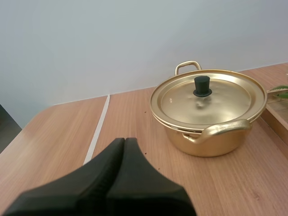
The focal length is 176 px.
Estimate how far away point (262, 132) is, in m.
0.28
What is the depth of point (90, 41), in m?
0.43
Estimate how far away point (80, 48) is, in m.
0.43
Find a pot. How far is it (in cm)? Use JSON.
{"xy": [207, 117], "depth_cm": 23.3}
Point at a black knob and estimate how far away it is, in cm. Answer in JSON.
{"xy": [202, 85], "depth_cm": 25.7}
